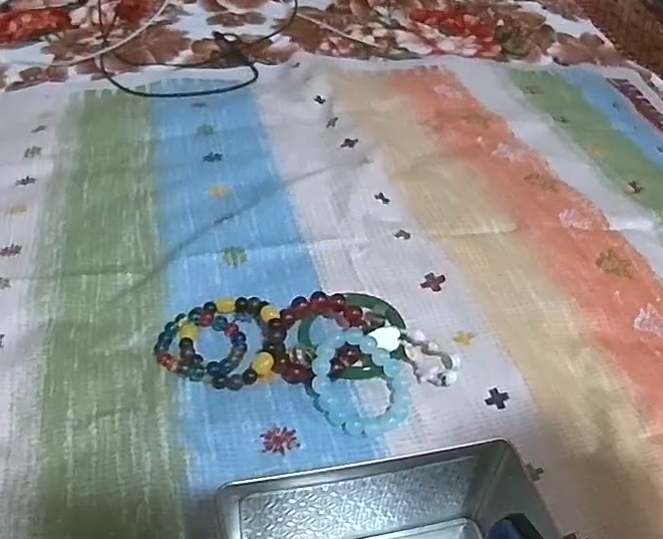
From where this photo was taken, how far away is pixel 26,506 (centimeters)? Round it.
29 cm, roughly.
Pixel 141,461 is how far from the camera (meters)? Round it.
Depth: 0.32 m.
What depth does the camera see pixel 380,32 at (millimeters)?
928 mm from the camera.
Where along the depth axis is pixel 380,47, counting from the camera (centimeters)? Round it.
It's about 90 cm away.
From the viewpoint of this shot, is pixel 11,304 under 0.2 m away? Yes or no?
no
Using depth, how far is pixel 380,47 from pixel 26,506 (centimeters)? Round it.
I'd say 81 cm.
